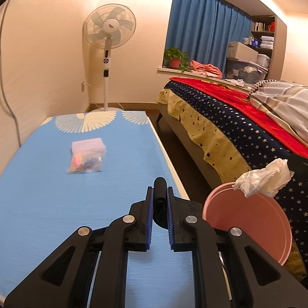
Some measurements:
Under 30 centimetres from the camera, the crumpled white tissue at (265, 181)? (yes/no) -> Yes.
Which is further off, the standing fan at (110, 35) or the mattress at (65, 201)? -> The standing fan.
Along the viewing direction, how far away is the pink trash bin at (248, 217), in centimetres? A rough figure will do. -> 33 centimetres.
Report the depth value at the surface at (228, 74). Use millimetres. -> 2042 millimetres.
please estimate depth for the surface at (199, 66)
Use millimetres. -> 1562 millimetres.
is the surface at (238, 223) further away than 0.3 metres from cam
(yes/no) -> Yes.
